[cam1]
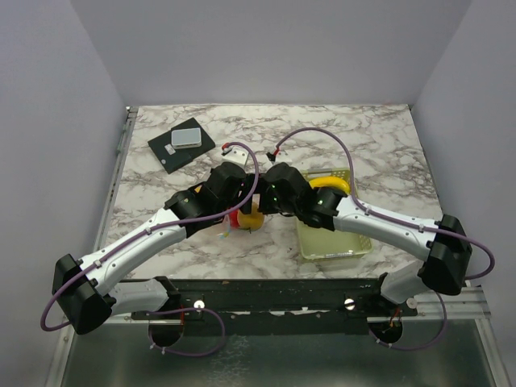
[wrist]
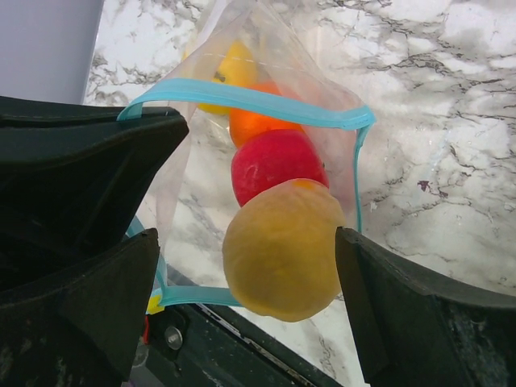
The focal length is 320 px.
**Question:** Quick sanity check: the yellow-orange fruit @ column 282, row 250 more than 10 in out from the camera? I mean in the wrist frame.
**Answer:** no

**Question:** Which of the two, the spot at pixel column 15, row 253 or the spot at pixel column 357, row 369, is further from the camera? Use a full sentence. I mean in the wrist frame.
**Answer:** Looking at the spot at pixel column 15, row 253 and the spot at pixel column 357, row 369, the one further back is the spot at pixel column 357, row 369.

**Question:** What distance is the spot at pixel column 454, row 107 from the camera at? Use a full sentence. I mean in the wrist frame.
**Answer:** The z-distance from the camera to the spot at pixel column 454, row 107 is 10.1 in.

